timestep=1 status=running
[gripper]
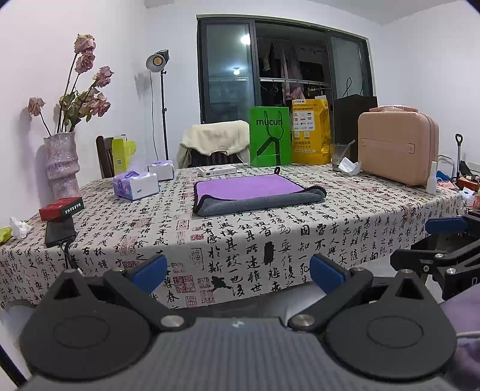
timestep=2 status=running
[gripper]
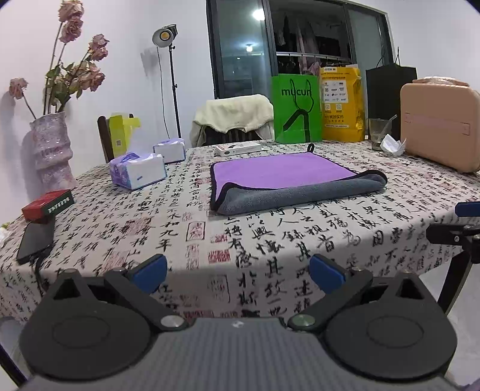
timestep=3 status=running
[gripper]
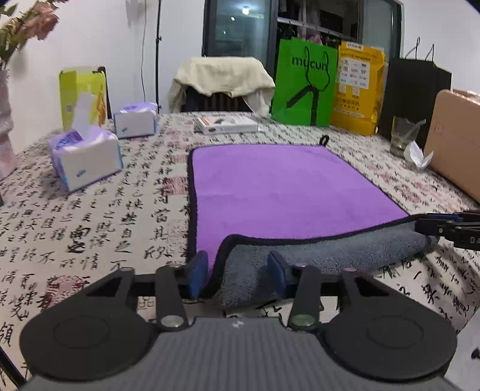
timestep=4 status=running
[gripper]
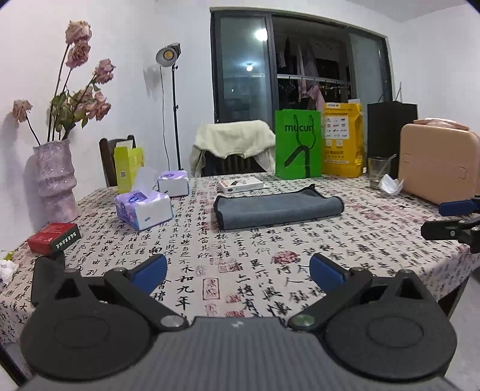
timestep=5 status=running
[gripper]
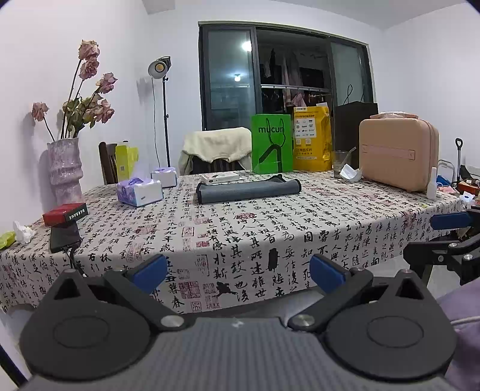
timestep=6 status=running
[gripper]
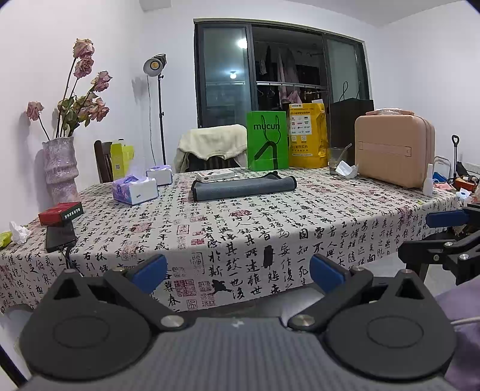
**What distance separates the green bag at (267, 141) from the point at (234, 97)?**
Roughly 167.6 centimetres in a straight line.

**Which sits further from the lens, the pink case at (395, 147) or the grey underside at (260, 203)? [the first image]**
The pink case is the farther one.

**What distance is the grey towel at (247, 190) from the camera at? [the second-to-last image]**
Estimated at 60.3 centimetres.

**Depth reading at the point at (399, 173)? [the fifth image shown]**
It's about 58.7 centimetres away.

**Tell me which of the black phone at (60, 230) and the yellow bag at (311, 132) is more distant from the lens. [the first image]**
The yellow bag, I'd say.

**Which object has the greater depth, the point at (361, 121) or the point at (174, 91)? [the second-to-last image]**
the point at (174, 91)

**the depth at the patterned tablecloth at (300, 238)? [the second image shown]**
Depth: 23.4 centimetres.

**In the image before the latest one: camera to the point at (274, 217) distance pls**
45.8 centimetres, roughly.

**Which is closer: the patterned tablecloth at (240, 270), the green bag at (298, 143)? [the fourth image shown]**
The patterned tablecloth, it seems.

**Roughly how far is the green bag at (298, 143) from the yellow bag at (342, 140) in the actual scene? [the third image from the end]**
Around 18.9 centimetres.

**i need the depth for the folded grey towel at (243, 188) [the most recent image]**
Its depth is about 60.1 centimetres.

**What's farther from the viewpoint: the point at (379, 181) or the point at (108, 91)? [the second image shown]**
The point at (108, 91) is further away.

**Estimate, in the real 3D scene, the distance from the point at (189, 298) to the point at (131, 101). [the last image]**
roughly 189.3 centimetres

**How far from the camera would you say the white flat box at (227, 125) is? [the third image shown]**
The depth is 49.2 centimetres.

